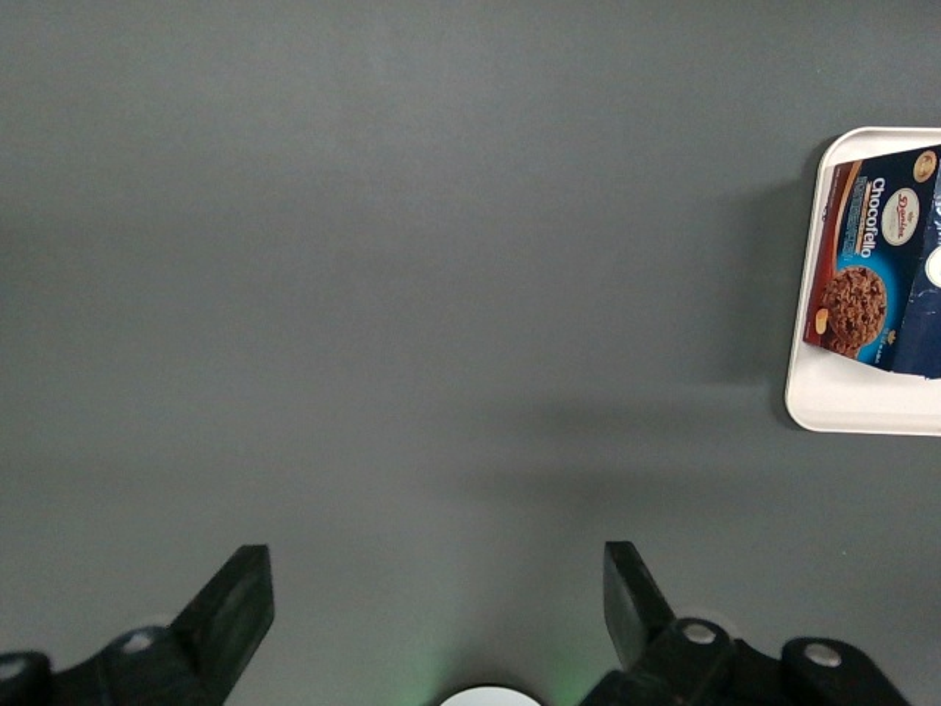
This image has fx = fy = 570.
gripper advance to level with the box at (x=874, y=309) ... 27 cm
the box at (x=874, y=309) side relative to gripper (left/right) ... right
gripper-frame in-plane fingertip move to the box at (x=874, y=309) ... right: 32 cm, then up: 5 cm
